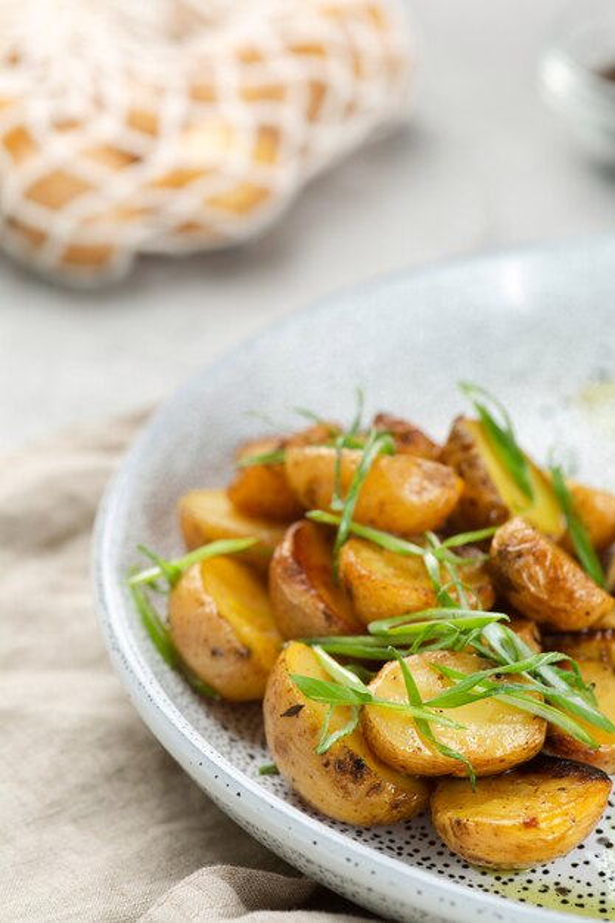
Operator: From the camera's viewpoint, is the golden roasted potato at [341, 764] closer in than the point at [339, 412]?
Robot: yep
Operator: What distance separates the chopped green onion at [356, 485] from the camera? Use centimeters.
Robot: 52.7
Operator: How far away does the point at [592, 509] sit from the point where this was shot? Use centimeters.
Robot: 56.6
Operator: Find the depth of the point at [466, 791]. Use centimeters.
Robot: 48.5
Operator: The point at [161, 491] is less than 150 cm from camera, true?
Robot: yep
